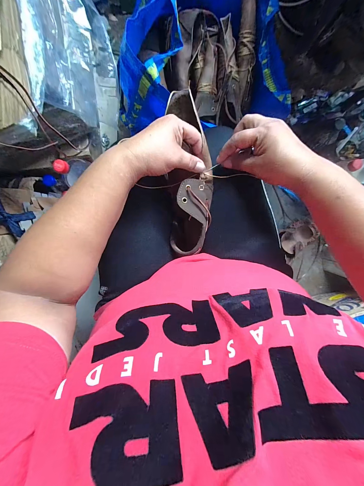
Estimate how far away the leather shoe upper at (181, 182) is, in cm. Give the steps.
Edge pixels: (185, 89), (192, 255)
Actual size ≈ 27.3 cm
Size in the image = √((192 - 185)² + (255 - 89)²) = 166 px
Focal length ≈ 200 px
Depth = focal length · actual size / size in the image = 200 · 27.3 / 166 = 32.9 cm
